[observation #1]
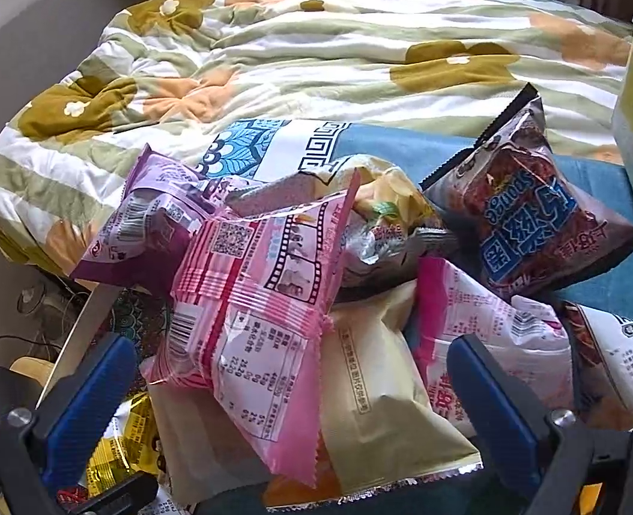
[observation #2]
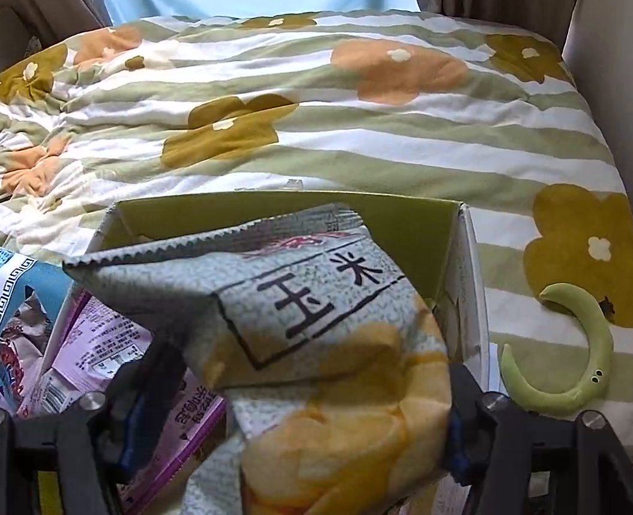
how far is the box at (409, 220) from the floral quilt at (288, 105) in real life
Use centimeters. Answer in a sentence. A straight line from the floral quilt at (288, 105) to the box at (409, 220) would be 59 cm long.
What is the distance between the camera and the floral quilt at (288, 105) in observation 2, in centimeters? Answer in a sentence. The z-distance from the camera to the floral quilt at (288, 105) in observation 2 is 71 cm.
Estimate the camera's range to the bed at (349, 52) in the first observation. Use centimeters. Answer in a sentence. The bed at (349, 52) in the first observation lies at roughly 74 cm from the camera.
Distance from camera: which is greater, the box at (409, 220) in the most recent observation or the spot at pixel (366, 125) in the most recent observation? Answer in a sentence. For the box at (409, 220) in the most recent observation versus the spot at pixel (366, 125) in the most recent observation, the deeper object is the spot at pixel (366, 125) in the most recent observation.
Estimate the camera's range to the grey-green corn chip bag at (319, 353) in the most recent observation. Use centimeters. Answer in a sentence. Along the camera's viewing axis, the grey-green corn chip bag at (319, 353) in the most recent observation is 8 cm out.
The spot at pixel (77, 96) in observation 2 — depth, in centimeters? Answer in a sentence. The camera is separated from the spot at pixel (77, 96) in observation 2 by 88 cm.
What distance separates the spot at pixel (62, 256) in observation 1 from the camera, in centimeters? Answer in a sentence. The distance between the lens and the spot at pixel (62, 256) in observation 1 is 67 cm.
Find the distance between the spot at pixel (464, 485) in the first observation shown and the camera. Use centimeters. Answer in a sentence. The spot at pixel (464, 485) in the first observation shown appears at a camera distance of 16 cm.
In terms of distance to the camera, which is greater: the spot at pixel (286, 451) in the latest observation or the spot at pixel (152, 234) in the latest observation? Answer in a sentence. Of the spot at pixel (286, 451) in the latest observation and the spot at pixel (152, 234) in the latest observation, the more distant from the viewpoint is the spot at pixel (152, 234) in the latest observation.
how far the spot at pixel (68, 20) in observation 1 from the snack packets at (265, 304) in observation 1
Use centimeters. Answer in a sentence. The spot at pixel (68, 20) in observation 1 and the snack packets at (265, 304) in observation 1 are 134 cm apart.
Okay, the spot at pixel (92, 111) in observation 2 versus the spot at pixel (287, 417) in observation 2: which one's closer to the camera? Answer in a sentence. From the camera's viewpoint, the closer of the spot at pixel (92, 111) in observation 2 and the spot at pixel (287, 417) in observation 2 is the spot at pixel (287, 417) in observation 2.
